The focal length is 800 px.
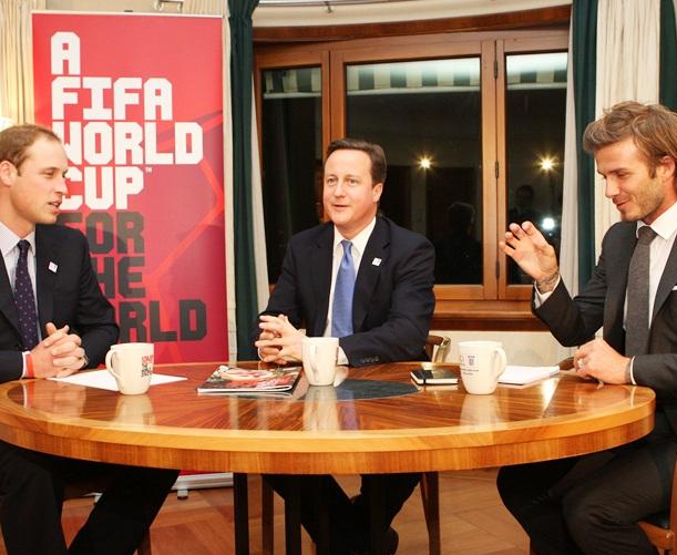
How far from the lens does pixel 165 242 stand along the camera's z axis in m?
3.60

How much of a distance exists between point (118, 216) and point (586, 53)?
2301mm

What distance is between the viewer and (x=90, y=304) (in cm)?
252

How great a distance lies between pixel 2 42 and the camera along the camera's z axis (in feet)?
12.6

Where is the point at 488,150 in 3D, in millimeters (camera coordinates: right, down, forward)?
(801, -682, 4272)

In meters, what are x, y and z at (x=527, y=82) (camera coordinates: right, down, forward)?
(1.02, -1.05, 4.29)

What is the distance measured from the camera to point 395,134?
452 centimetres

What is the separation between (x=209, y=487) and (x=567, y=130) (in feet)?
7.89

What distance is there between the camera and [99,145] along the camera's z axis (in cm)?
357

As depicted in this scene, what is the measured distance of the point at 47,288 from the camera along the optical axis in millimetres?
2388

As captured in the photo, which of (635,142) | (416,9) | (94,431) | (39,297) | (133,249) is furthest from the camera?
(416,9)

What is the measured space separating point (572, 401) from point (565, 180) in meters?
2.58

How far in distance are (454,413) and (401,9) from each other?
3.30 meters

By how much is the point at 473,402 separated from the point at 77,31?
2842 millimetres

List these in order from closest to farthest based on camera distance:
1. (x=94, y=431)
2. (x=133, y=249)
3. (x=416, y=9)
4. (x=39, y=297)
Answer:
(x=94, y=431), (x=39, y=297), (x=133, y=249), (x=416, y=9)

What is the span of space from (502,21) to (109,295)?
94.0 inches

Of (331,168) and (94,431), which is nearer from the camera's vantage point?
(94,431)

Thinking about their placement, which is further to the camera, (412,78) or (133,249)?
(412,78)

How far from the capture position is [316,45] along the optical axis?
4.43 m

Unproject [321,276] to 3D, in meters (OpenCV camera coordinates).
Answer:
(-0.05, 0.00, 2.55)

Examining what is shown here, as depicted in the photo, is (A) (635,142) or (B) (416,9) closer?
(A) (635,142)

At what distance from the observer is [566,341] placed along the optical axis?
86.4 inches

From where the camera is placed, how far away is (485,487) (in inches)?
144
